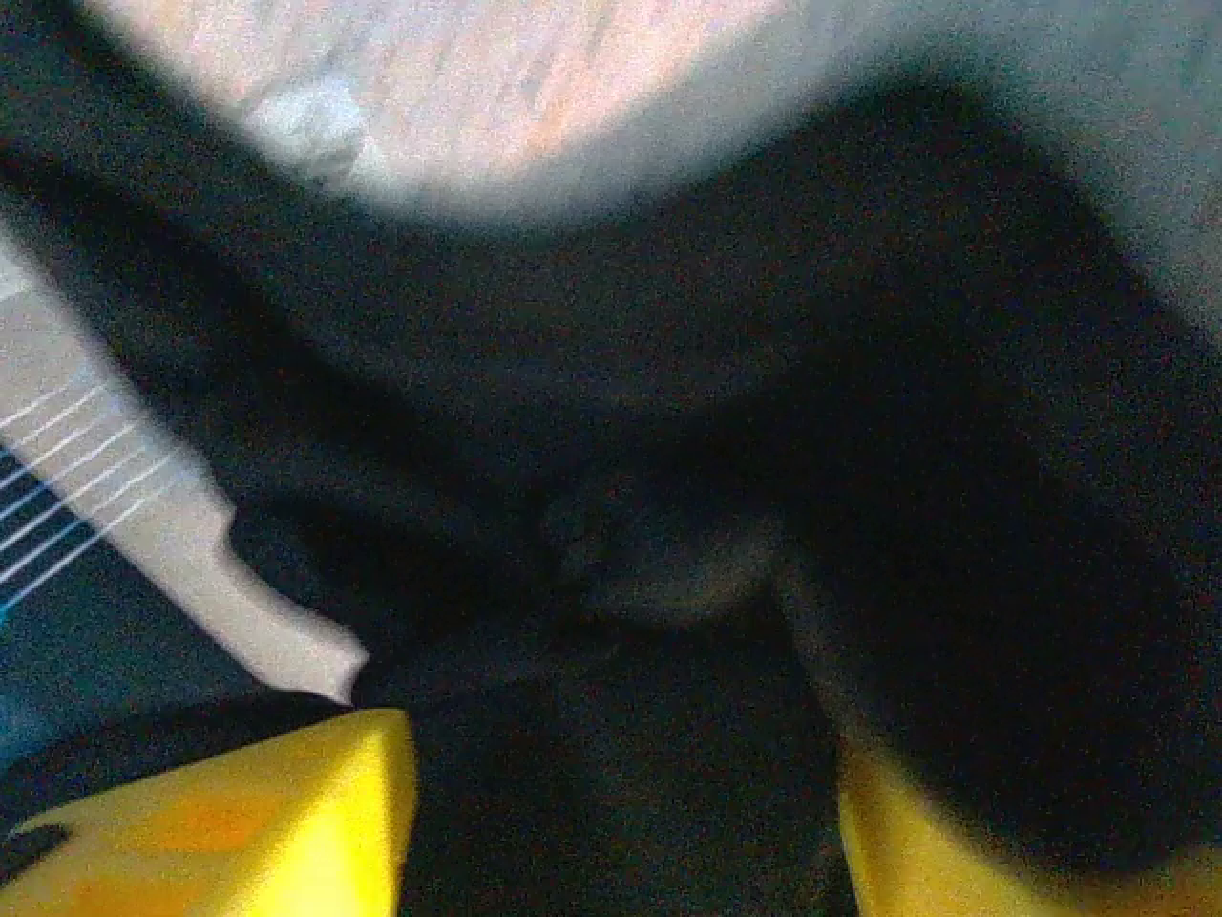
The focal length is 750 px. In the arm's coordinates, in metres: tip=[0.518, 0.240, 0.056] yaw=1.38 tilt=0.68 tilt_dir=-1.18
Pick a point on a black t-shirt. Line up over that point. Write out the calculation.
Black t-shirt: at (764, 383)
Going straight down, the gripper lands at: (691, 644)
Offset right in the picture ≈ -0.003 m
Offset up in the picture ≈ 0.033 m
Picture right, in the arm's axes = (cos(yaw), sin(yaw)) = (cos(1.38), sin(1.38)) = (0.190, 0.982)
Picture up, in the arm's axes = (-sin(yaw), cos(yaw)) = (-0.982, 0.190)
Move = offset right · picture right + offset up · picture up = -0.003 · (0.190, 0.982) + 0.033 · (-0.982, 0.190) = (-0.033, 0.003) m
New position = tip + move = (0.518, 0.240) + (-0.033, 0.003) = (0.485, 0.243) m
Length of the move = √((-0.033)² + 0.003²) = 0.033 m
Lined up before the move (within 0.02 m)? 0.033 ≥ 0.02, so no
